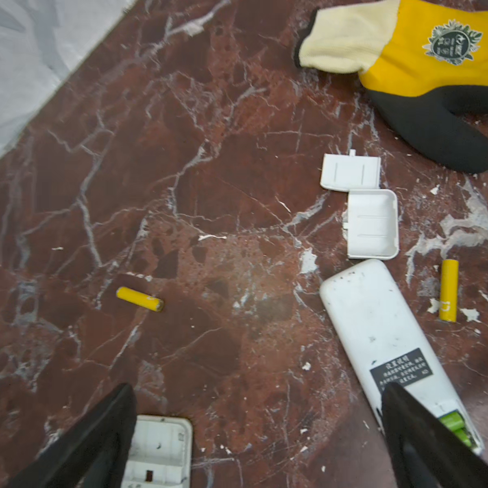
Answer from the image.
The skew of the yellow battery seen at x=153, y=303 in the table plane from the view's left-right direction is 17 degrees.
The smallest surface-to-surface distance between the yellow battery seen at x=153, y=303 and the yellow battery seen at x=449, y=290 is 22.1 cm.
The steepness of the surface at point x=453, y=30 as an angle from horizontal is 10 degrees.
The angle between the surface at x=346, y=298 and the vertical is 89 degrees.
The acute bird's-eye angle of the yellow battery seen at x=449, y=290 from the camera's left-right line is 81 degrees.
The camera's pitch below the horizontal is 70 degrees.
